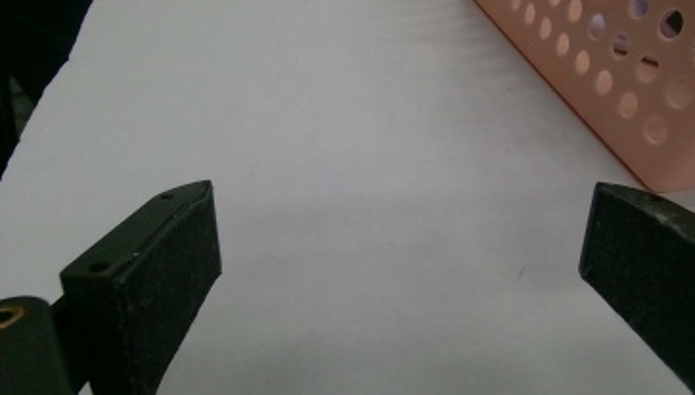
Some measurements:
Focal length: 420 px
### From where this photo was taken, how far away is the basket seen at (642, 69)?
roughly 16.5 cm

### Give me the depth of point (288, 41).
roughly 25.4 cm

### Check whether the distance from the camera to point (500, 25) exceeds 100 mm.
yep

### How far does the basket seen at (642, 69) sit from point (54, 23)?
roughly 145.2 cm

